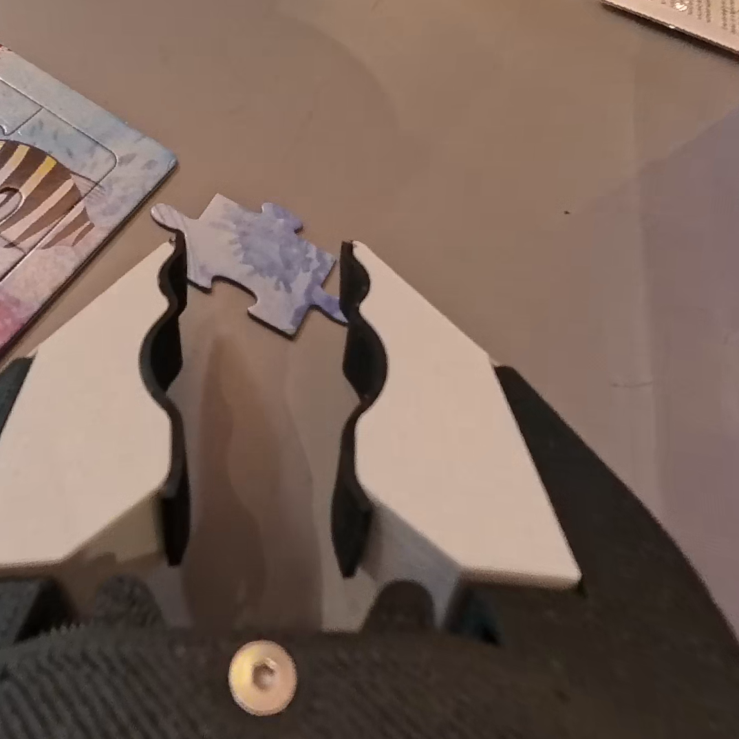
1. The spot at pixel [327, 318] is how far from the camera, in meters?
0.178 meters
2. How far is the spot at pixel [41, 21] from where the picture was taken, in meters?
0.174 meters
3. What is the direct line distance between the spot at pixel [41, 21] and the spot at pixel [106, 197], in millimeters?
84 millimeters
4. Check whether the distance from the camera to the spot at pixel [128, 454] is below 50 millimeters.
No
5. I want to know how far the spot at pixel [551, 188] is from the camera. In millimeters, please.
226 millimeters
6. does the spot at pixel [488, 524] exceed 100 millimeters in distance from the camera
No
